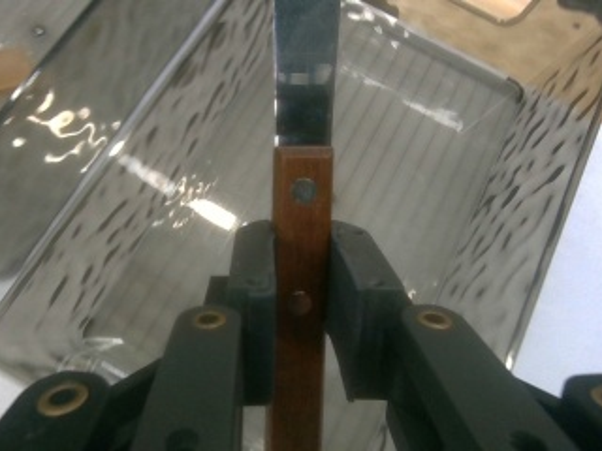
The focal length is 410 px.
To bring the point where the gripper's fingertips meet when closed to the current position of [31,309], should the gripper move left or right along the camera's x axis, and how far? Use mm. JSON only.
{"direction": "left", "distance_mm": 93}

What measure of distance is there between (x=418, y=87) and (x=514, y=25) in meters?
0.059

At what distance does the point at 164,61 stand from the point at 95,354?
0.534 ft

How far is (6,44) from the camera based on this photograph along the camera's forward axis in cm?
22.2

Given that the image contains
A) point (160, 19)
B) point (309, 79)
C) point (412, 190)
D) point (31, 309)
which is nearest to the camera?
point (309, 79)

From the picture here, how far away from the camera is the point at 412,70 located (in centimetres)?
25.7

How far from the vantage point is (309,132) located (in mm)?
86

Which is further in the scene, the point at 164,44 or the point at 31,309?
the point at 164,44

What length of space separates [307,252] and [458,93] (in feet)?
0.696

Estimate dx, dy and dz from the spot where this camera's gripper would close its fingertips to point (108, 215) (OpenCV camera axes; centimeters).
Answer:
(-7.5, -1.1, 4.3)

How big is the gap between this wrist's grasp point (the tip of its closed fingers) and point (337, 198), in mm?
120

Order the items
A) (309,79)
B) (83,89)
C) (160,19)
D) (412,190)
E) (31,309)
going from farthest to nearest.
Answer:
(412,190)
(160,19)
(83,89)
(31,309)
(309,79)

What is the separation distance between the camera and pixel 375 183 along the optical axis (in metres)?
0.234

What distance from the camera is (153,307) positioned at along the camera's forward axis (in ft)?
0.653

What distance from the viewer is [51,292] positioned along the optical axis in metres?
0.143

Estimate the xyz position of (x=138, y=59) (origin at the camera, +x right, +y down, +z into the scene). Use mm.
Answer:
(-83, -85, 201)

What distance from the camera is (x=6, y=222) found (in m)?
0.167

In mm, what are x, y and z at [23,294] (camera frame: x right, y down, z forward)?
(-91, 23, 126)

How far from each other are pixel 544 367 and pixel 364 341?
20.4 centimetres

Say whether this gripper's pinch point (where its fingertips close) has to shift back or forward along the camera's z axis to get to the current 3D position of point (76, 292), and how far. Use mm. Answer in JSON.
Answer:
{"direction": "forward", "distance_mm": 49}

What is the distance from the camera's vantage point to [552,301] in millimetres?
236

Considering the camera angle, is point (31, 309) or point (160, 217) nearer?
point (31, 309)

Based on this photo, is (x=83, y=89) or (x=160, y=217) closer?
(x=83, y=89)

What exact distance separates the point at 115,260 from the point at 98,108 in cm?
7.5

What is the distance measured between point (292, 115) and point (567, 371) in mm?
224

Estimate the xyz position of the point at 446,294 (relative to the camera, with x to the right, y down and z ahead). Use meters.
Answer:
(0.074, 0.035, 0.216)

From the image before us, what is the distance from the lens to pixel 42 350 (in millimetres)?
145
